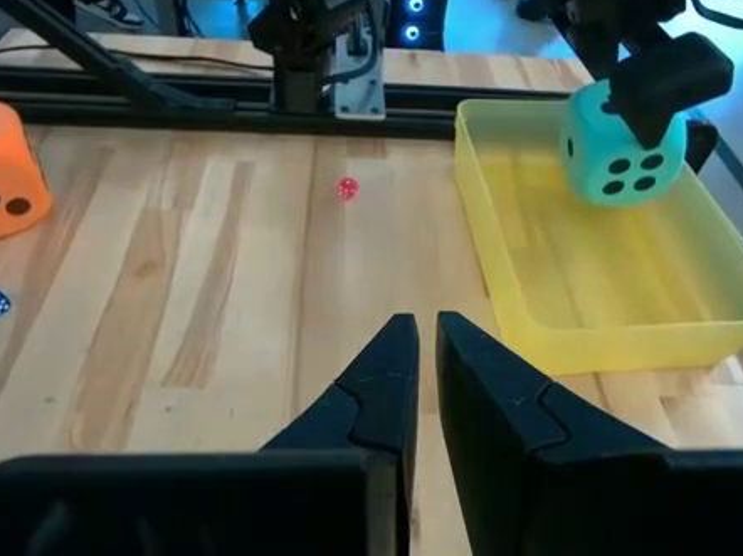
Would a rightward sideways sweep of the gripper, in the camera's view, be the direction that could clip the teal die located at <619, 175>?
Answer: Yes.
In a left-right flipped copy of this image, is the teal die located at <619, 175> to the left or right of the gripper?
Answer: Left.
